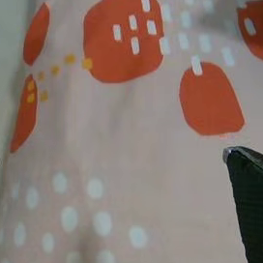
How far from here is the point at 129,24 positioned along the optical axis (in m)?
0.31

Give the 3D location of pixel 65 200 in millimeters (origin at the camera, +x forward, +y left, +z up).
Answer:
(250, 42, -44)

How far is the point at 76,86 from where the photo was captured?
290 millimetres

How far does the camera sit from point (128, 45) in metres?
0.30

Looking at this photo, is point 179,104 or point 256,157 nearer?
point 256,157

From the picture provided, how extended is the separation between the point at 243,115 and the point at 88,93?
0.350ft

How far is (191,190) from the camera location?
24.4cm

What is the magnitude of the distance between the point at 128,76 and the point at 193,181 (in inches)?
3.52

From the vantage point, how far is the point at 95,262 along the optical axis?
235mm

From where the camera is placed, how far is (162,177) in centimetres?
24.8

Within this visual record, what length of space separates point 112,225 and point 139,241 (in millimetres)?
18

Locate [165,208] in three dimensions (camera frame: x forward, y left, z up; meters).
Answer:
(0.240, -0.019, -0.046)

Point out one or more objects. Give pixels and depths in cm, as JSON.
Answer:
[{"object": "orange-patched cover", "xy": [138, 110], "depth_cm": 27.0}]

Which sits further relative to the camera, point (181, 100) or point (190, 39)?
point (190, 39)

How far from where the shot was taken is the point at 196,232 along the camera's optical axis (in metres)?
0.23

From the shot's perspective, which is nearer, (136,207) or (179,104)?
(136,207)

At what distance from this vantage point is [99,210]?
243 mm

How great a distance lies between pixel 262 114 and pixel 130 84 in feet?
0.29
